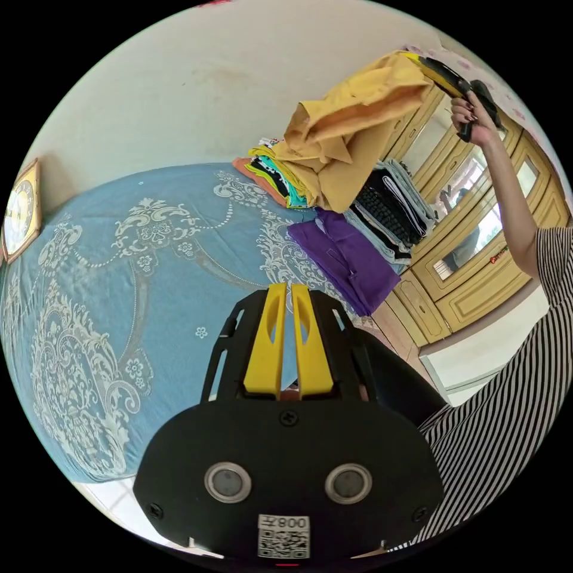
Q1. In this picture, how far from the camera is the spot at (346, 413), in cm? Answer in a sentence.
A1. Looking through the camera, the spot at (346, 413) is about 4.8 cm away.

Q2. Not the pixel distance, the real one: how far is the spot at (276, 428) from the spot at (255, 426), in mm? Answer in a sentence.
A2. Taking depth into account, the spot at (276, 428) and the spot at (255, 426) are 7 mm apart.

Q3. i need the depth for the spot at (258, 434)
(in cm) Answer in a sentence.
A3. Measured from the camera, the spot at (258, 434) is 4.2 cm away.

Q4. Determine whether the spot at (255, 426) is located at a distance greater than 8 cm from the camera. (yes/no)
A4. no

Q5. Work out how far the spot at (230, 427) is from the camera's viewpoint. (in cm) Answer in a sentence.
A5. The depth of the spot at (230, 427) is 4.4 cm.

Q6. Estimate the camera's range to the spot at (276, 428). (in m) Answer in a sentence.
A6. In this image, the depth of the spot at (276, 428) is roughly 0.044 m.

